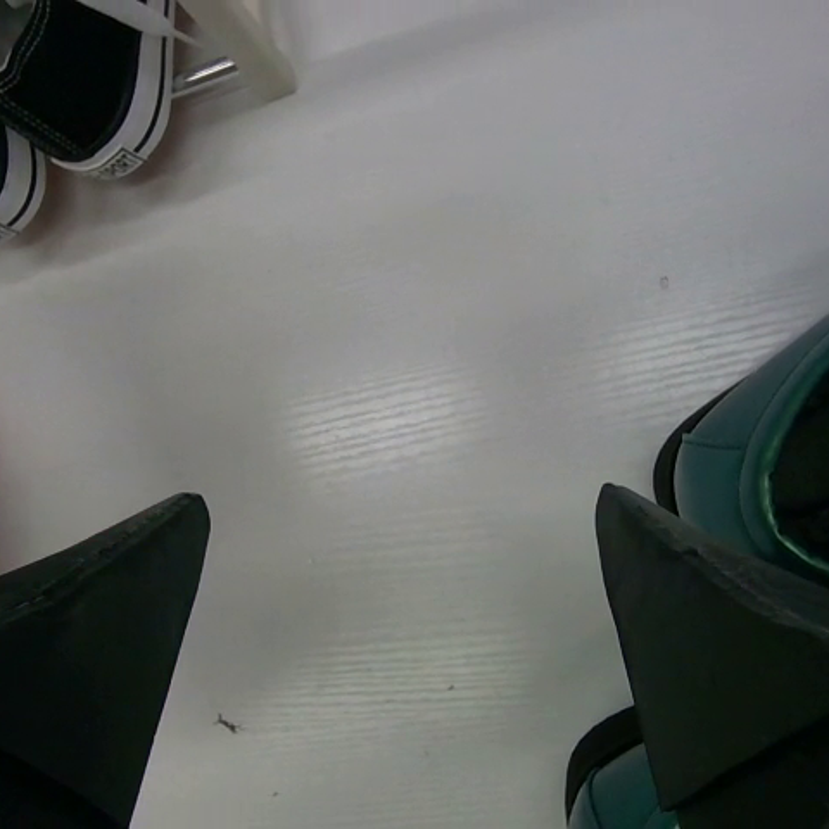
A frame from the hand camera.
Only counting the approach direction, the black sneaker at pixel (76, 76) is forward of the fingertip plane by 21.0 cm.
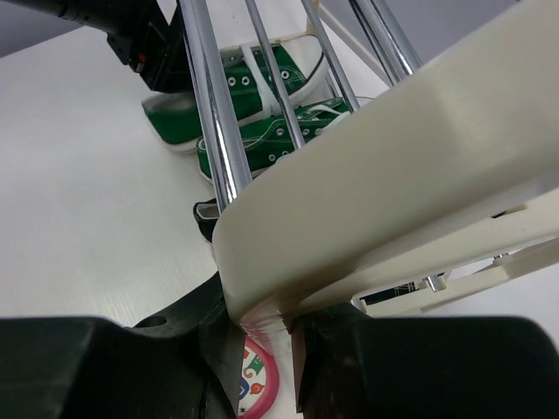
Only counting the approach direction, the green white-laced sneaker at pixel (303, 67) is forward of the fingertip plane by 35.1 cm.
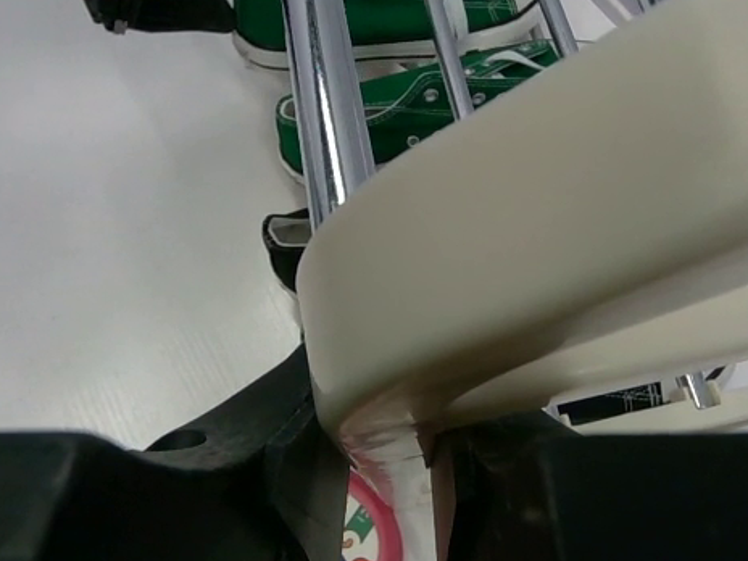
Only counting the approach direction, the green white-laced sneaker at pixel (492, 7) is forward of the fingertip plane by 34.5 cm.
